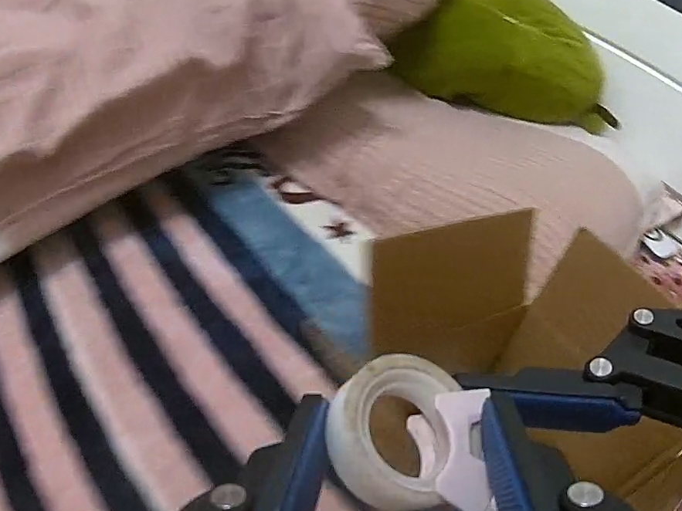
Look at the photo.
Prompt: If you moved straight from the lens to each object at the same pace, which trip, to the white tape roll or the green plush, would be quicker? Answer in JSON.
Response: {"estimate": "the white tape roll"}

Prompt: If the green plush is the target, which direction of camera turn would worsen the aim, left or right? Answer in JSON.
Response: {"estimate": "left"}

